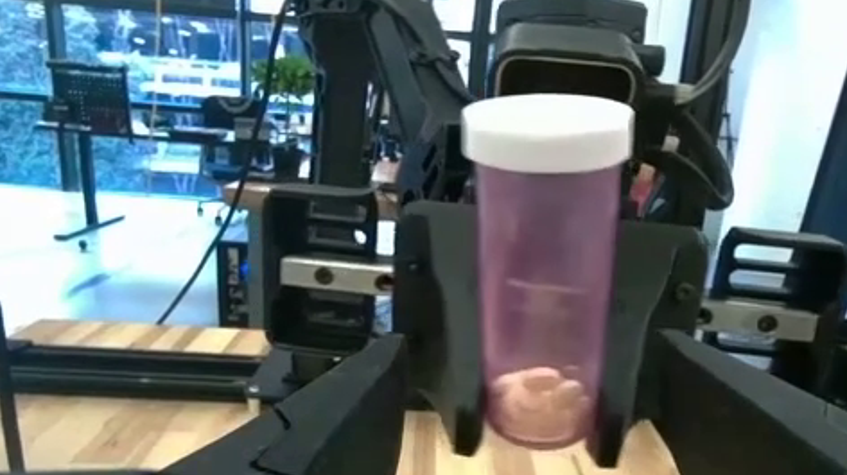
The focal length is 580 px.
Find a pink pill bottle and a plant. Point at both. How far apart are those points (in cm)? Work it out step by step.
Pink pill bottle: pixel (548, 142), depth ≈ 8.7 cm
Plant: pixel (293, 76), depth ≈ 208.9 cm
Gap across the image ≈ 92.8 cm
Depth gap = 208.9 - 8.7 = 200.2 cm
Straight-line distance = sqrt(gap across the image^2 + depth gap^2) = sqrt(92.8^2 + 200.2^2) = 220.7 cm
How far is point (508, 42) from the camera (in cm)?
18.6
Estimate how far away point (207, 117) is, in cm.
392.0
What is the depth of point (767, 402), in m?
0.075
